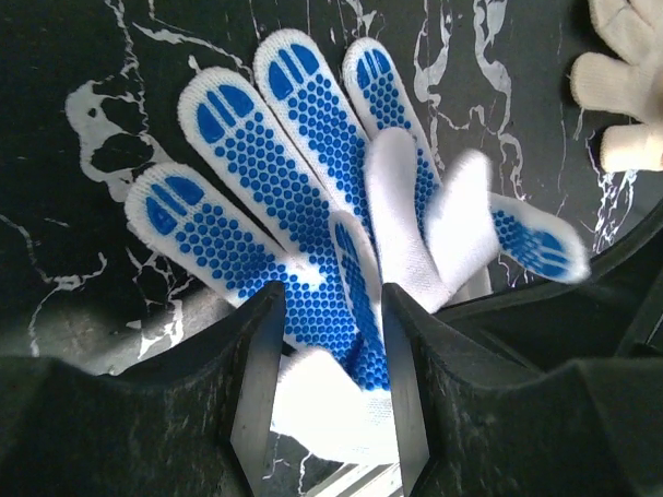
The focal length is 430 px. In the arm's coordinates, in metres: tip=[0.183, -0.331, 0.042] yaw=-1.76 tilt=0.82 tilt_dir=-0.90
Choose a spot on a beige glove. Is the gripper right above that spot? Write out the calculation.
Beige glove: at (647, 30)
Going straight down, the gripper lands at: (297, 271)
Error right in the picture ≈ 0.235 m
Error up in the picture ≈ 0.109 m
Picture right, in the arm's axes = (cos(yaw), sin(yaw)) = (cos(-1.76), sin(-1.76)) = (-0.188, -0.982)
Picture up, in the arm's axes = (-sin(yaw), cos(yaw)) = (0.982, -0.188)
Move = error right × picture right + error up × picture up = 0.235 × (-0.188, -0.982) + 0.109 × (0.982, -0.188) = (0.063, -0.251) m
Goal = tip + move = (0.183, -0.331) + (0.063, -0.251) = (0.246, -0.582) m
Distance to move = √(0.063² + (-0.251)²) = 0.259 m
Lined up (within 0.02 m)? 0.259 ≥ 0.02, so no
